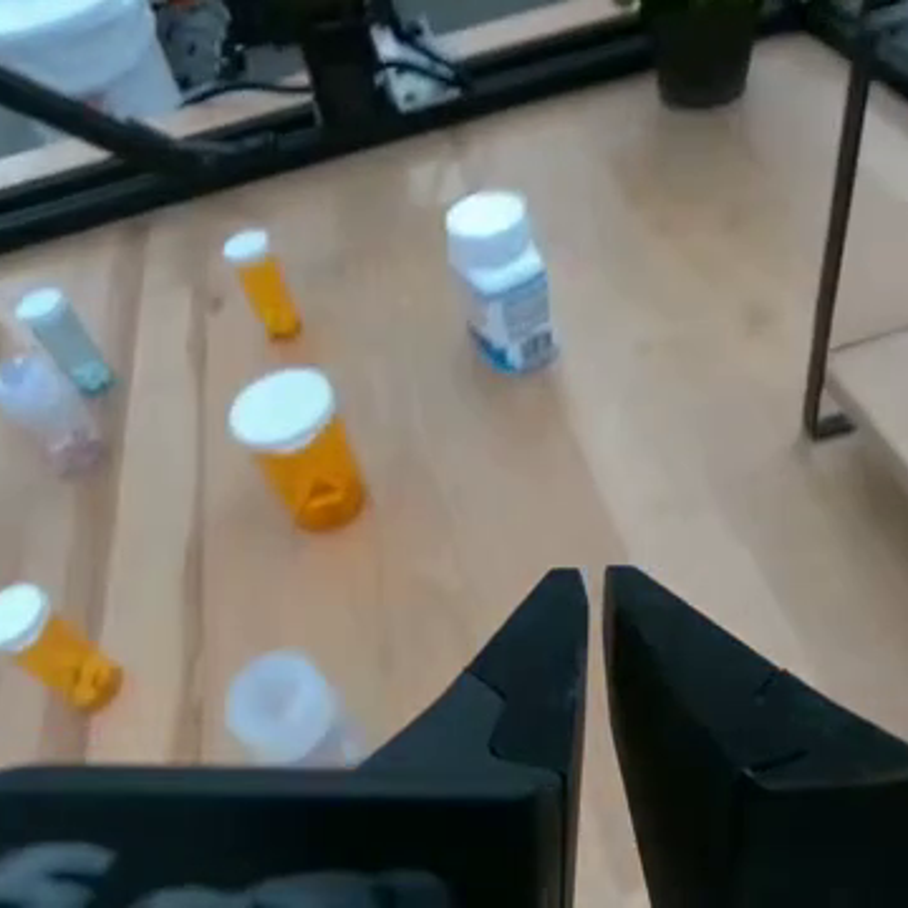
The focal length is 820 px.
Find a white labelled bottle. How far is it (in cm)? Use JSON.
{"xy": [500, 281], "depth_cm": 39.3}
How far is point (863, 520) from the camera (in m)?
0.338
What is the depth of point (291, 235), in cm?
56.9
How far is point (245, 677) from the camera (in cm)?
26.7
